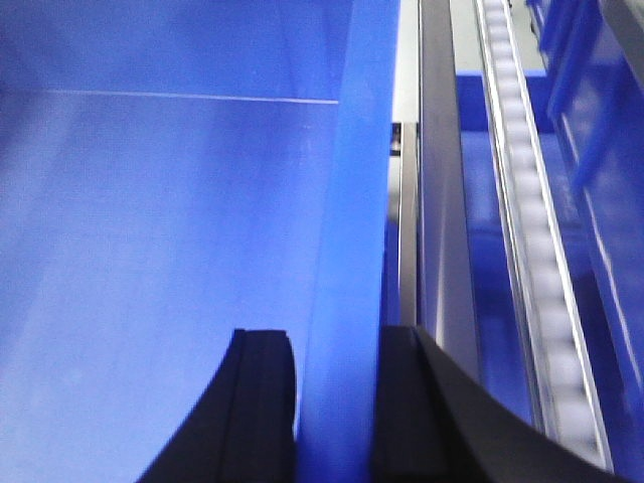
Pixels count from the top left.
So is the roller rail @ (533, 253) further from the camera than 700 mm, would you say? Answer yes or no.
No.
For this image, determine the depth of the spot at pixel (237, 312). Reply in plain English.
Somewhere near 257 mm.
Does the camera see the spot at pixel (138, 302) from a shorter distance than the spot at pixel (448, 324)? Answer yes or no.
Yes.
